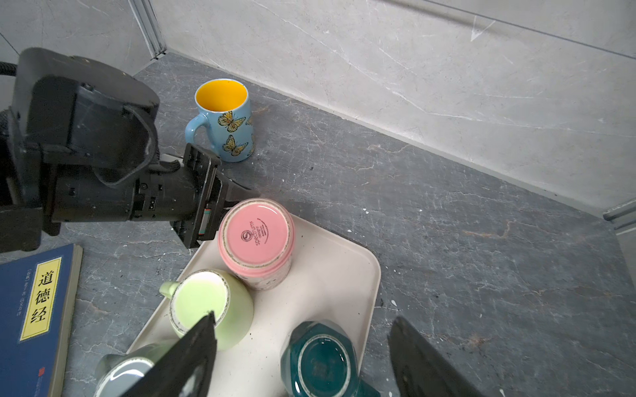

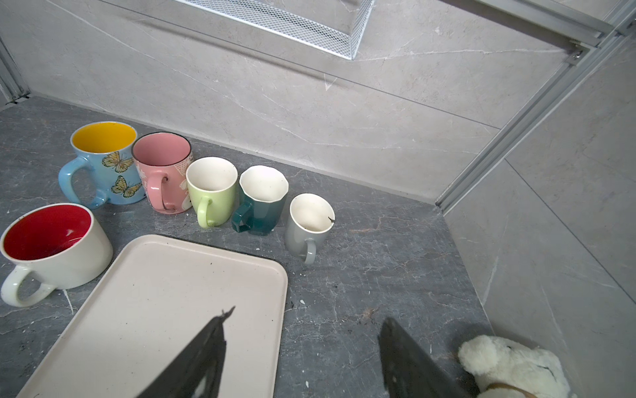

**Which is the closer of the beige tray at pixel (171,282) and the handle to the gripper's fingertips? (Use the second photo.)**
handle

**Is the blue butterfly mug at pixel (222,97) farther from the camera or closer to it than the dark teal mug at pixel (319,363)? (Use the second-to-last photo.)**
farther

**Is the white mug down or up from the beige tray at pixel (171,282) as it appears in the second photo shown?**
up

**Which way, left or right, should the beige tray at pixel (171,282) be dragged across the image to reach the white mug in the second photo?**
right

